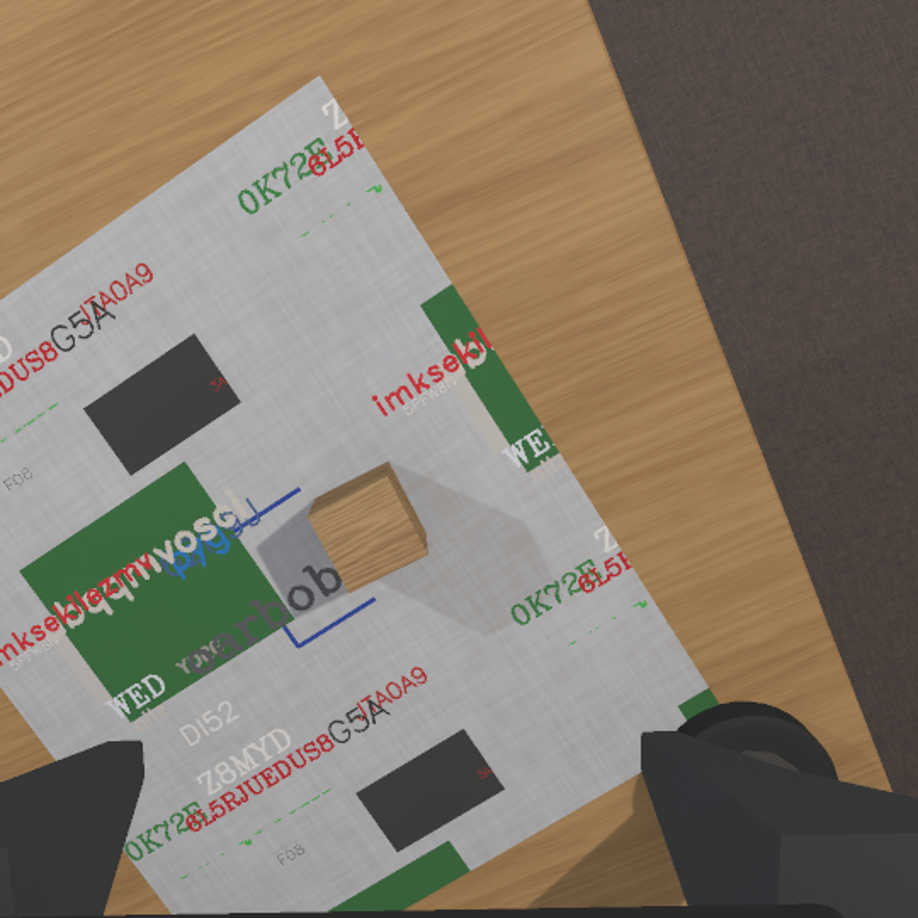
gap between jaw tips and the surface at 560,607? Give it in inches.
13.5in
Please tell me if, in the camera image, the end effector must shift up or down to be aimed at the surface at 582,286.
up
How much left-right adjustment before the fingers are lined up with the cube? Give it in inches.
0.3in left
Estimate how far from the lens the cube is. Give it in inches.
17.5in
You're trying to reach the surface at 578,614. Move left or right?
right
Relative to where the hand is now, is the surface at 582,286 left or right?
right
